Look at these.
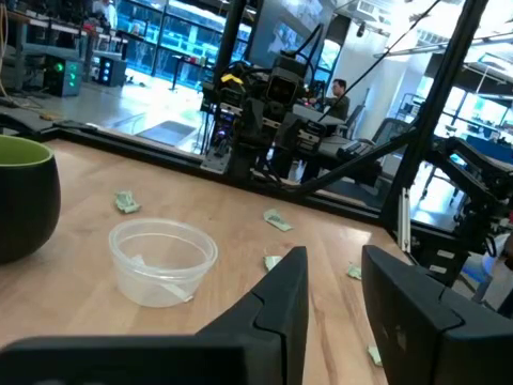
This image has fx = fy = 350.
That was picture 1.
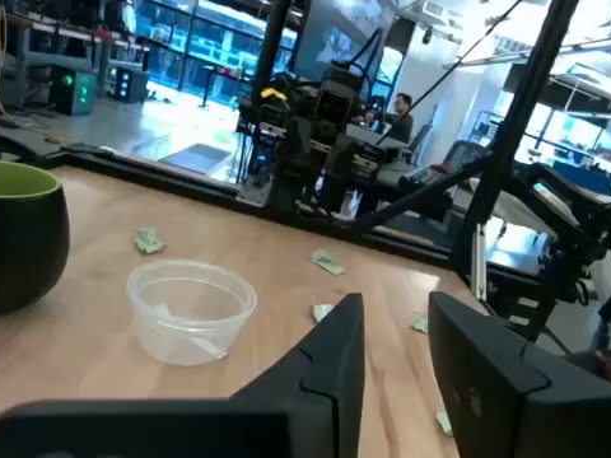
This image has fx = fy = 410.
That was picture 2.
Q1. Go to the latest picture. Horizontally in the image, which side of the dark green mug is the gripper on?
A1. right

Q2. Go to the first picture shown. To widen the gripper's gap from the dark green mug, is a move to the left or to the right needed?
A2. right

